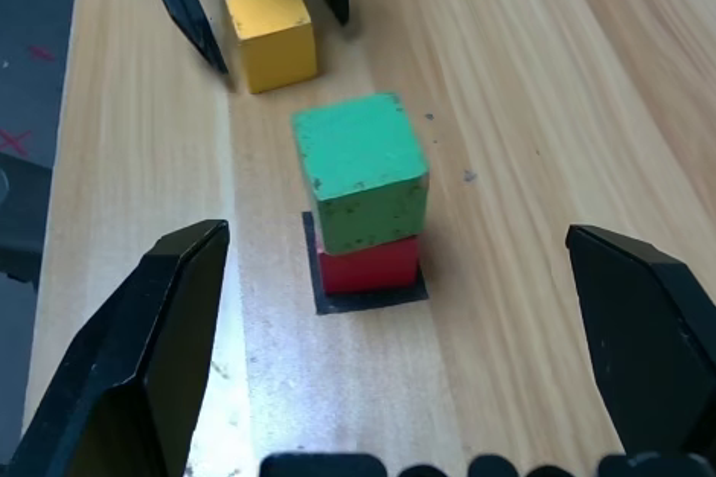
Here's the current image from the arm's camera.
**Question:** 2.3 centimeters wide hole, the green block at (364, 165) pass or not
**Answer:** No.

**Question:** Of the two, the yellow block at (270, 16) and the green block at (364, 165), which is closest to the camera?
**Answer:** green block

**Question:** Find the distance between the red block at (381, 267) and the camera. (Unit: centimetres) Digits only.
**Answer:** 25.1

